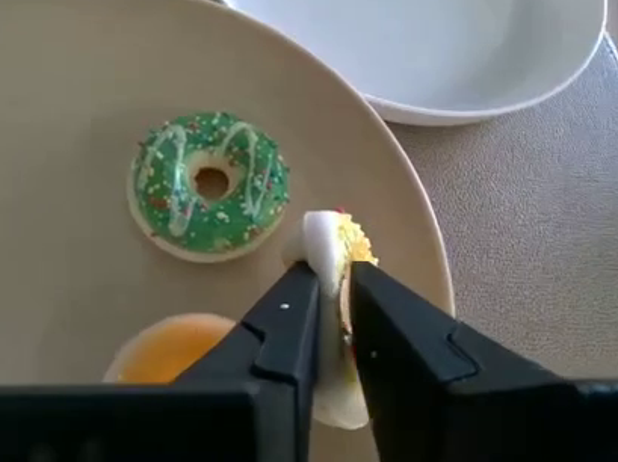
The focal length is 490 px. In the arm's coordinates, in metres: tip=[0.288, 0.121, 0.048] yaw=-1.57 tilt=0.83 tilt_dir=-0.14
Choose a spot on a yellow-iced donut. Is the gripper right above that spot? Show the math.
Yellow-iced donut: at (336, 249)
Where the gripper would land: (300, 327)
Error right in the picture ~ -0.003 m
Error up in the picture ~ 0.003 m
Picture right, in the arm's axes = (cos(yaw), sin(yaw)) = (cos(-1.57), sin(-1.57)) = (0.001, -1.000)
Picture up, in the arm's axes = (-sin(yaw), cos(yaw)) = (1.000, 0.001)
Move = error right * picture right + error up * picture up = -0.003 * (0.001, -1.000) + 0.003 * (1.000, 0.001) = (0.003, 0.003) m
New position = tip + move = (0.288, 0.121) + (0.003, 0.003) = (0.291, 0.124) m
Length of the move = sqrt(0.003**2 + 0.003**2) = 0.004 m
Lined up (within 0.02 m)? 0.004 < 0.02, so yes
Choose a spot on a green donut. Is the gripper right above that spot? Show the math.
Green donut: at (209, 183)
Where the gripper would land: (300, 327)
Error right in the picture ~ -0.033 m
Error up in the picture ~ 0.041 m
Picture right, in the arm's axes = (cos(yaw), sin(yaw)) = (cos(-1.57), sin(-1.57)) = (0.001, -1.000)
Picture up, in the arm's axes = (-sin(yaw), cos(yaw)) = (1.000, 0.001)
Move = error right * picture right + error up * picture up = -0.033 * (0.001, -1.000) + 0.041 * (1.000, 0.001) = (0.041, 0.033) m
New position = tip + move = (0.288, 0.121) + (0.041, 0.033) = (0.329, 0.154) m
Length of the move = sqrt(0.041**2 + 0.033**2) = 0.053 m
Lined up (within 0.02 m)? 0.053 >= 0.02, so no
